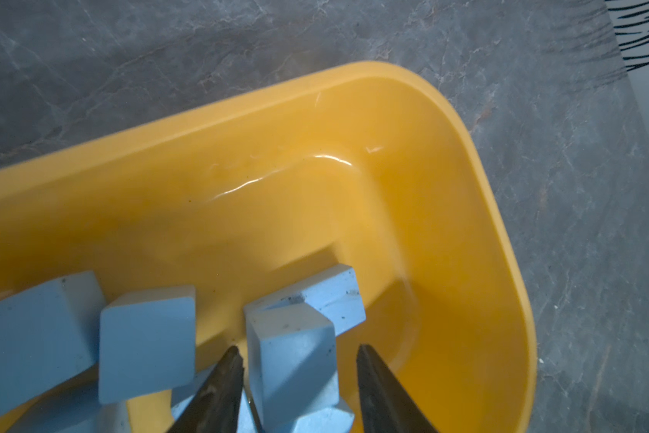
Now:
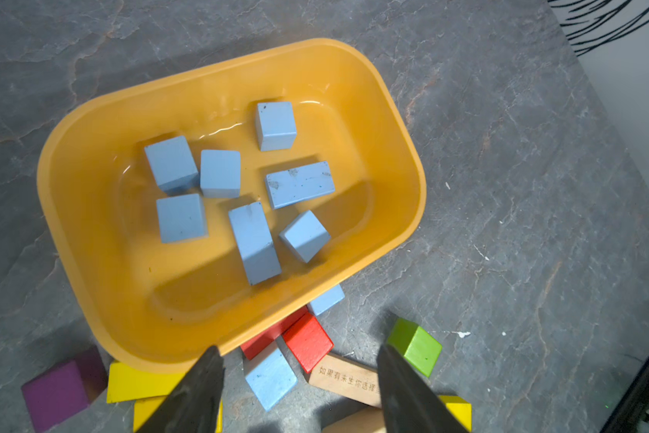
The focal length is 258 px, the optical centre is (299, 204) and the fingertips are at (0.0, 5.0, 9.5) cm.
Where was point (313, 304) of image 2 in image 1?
out of view
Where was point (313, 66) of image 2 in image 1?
[345, 110]
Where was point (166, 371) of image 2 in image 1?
out of view
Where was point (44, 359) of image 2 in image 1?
out of view
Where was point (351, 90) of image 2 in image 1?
[405, 148]
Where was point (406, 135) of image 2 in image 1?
[505, 245]
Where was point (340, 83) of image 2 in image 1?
[387, 136]
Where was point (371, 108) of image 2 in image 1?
[440, 188]
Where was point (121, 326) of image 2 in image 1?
out of view
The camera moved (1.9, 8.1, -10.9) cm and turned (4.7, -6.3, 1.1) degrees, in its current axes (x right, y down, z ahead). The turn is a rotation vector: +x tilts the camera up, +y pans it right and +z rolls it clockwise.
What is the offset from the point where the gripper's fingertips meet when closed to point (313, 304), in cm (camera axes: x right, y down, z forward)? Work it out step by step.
Same point in image 1: out of view, so can't triangulate
Estimated depth ≈ 20.7 cm
Right of the camera ≈ 1.1 cm
Down from the camera ≈ 7.5 cm
Offset = (right, down, depth) - fingertips = (1.1, 7.5, 20.7) - (0.0, 5.0, 9.5) = (1.1, 2.5, 11.2) cm
Is that point where the fingertips would close? no
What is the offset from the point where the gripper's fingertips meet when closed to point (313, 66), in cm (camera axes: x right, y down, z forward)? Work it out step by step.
Same point in image 1: (345, 110)
Lens distortion: small, but non-square pixels can throw off triangulation
Estimated depth ≈ 22.2 cm
Right of the camera ≈ 1.2 cm
Down from the camera ≈ -11.2 cm
Offset = (right, down, depth) - fingertips = (1.2, -11.2, 22.2) - (0.0, 5.0, 9.5) = (1.2, -16.2, 12.7) cm
Is that point where the fingertips would close? no
